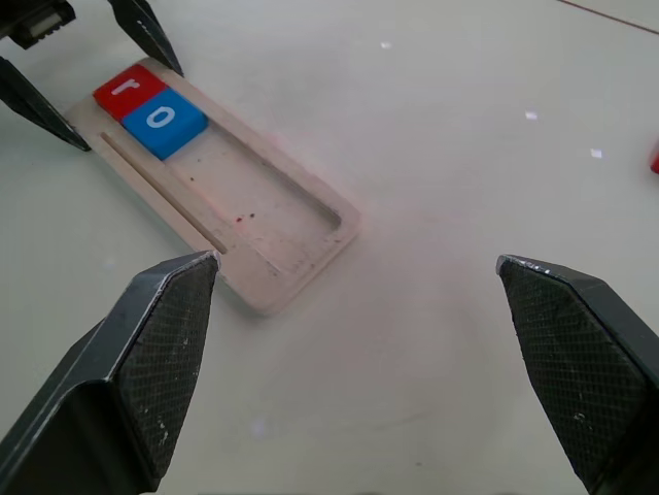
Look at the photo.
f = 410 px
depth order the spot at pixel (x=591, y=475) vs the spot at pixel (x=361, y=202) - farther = spot at pixel (x=361, y=202)
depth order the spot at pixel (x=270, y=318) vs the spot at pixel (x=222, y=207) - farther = spot at pixel (x=222, y=207)
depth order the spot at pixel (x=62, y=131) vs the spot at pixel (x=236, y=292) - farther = spot at pixel (x=62, y=131)
